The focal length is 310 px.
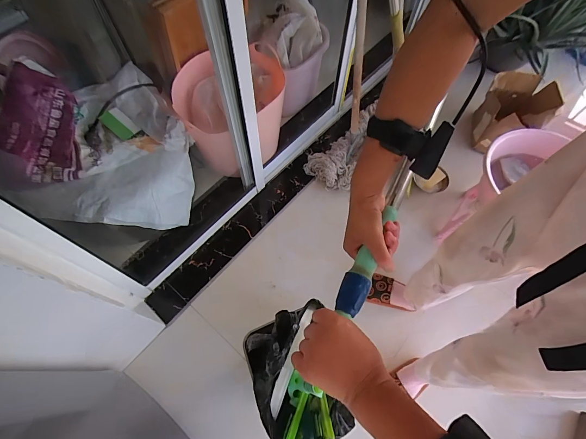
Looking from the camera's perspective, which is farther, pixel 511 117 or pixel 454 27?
pixel 511 117

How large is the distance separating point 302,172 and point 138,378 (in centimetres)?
94.1

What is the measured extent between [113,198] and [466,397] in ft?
4.535

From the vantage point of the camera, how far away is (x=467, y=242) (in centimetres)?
66.4

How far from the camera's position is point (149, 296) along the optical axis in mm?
1109

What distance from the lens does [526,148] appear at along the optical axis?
105.9 centimetres

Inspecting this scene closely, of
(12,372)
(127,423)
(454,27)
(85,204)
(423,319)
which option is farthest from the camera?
(423,319)

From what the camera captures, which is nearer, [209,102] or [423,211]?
[209,102]

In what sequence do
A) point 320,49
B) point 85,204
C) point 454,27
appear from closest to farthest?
point 454,27
point 85,204
point 320,49

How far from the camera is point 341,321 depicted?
35.1cm

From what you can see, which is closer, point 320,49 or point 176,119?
point 176,119

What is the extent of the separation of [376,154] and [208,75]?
0.980 metres

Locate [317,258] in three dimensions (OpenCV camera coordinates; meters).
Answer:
(0.092, 0.147, 1.191)

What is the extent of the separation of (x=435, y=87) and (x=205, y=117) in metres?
0.988

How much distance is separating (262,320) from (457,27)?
1.019 meters

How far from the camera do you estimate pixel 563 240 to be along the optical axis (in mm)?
468

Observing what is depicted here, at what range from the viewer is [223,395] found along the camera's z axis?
40.21 inches

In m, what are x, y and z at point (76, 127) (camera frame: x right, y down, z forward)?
(-0.704, -0.298, 1.020)

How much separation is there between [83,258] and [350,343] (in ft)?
2.360

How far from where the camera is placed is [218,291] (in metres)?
1.126

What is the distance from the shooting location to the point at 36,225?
0.623m

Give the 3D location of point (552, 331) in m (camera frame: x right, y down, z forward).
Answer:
(0.410, 0.177, 0.497)

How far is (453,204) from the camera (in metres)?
1.321
